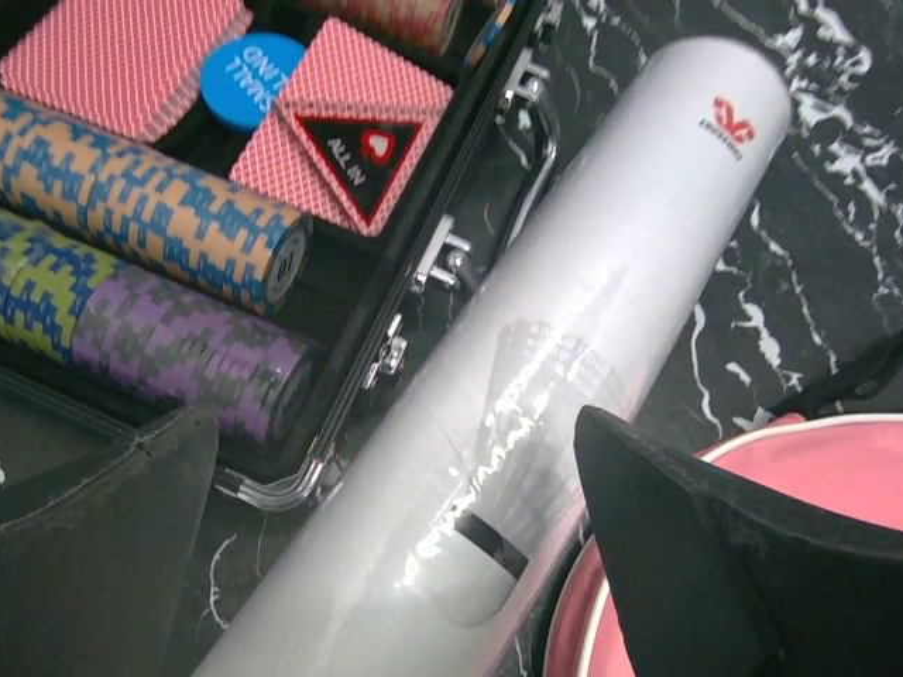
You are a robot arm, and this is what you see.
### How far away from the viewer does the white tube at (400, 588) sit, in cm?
approximately 14.9 cm

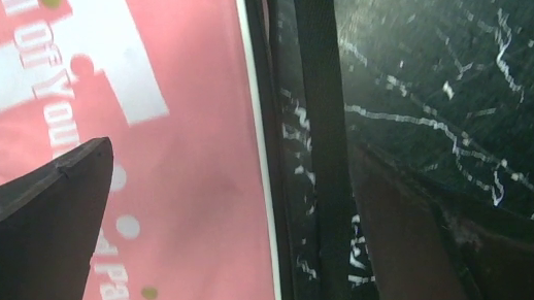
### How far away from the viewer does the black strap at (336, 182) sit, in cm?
approximately 24.7 cm

